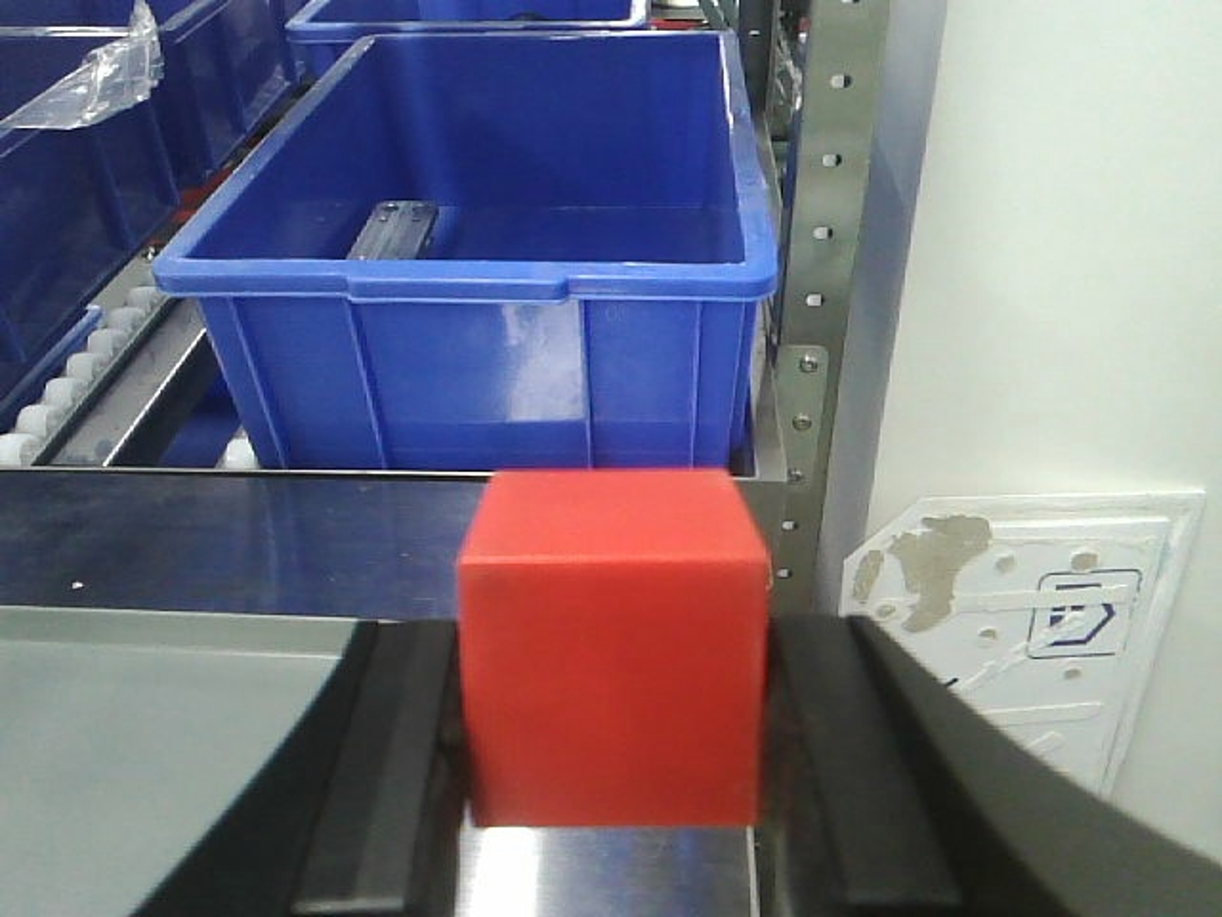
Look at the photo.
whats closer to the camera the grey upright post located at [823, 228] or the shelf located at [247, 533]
The shelf.
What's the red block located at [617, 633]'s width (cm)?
3.5 centimetres.
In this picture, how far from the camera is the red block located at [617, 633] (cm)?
10.5 centimetres.
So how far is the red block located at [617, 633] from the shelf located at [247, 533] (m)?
0.485 metres.
